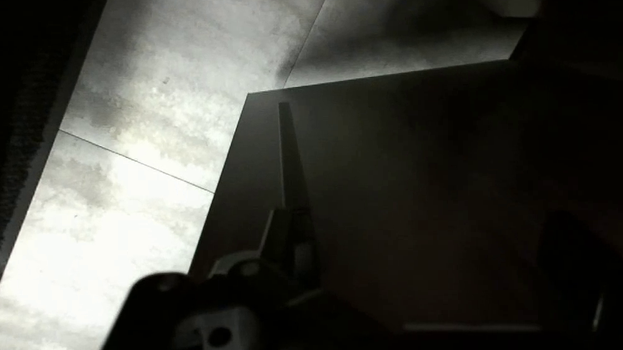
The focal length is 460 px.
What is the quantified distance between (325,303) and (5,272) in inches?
37.02

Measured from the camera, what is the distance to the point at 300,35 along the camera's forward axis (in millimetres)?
759

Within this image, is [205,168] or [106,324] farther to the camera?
[106,324]

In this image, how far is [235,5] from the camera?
73.7cm

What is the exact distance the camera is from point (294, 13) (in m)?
0.75

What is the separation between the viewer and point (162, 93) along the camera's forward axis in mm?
770

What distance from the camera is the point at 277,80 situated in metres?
0.78

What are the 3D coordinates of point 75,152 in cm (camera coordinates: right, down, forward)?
(-39.4, -3.8, 78.7)

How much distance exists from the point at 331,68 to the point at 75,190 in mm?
487

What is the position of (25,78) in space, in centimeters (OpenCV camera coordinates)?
(-44.1, -15.0, 73.3)

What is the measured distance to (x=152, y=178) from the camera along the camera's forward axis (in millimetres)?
812

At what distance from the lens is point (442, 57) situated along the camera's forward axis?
0.79m

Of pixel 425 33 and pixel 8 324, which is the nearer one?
pixel 425 33

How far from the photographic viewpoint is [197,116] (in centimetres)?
78.6

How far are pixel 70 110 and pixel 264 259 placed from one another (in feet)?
2.48

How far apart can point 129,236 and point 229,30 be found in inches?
16.08
